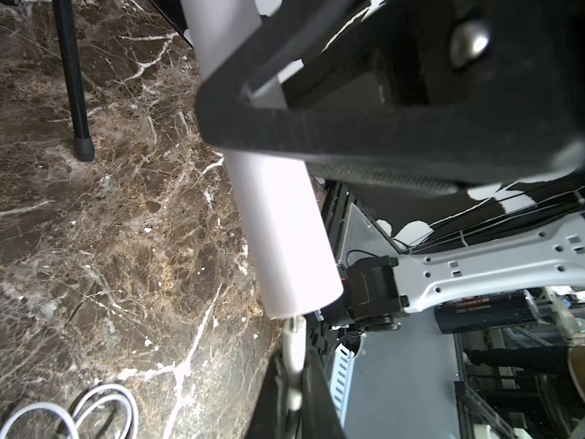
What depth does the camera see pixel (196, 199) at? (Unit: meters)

0.360 meters

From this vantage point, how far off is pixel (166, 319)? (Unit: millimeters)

280 millimeters

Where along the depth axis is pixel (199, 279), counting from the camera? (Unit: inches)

12.6 inches

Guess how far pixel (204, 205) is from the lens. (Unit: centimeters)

36.6 centimeters

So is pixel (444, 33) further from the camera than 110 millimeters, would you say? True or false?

False

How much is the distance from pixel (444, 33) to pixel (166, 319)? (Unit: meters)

0.315 meters

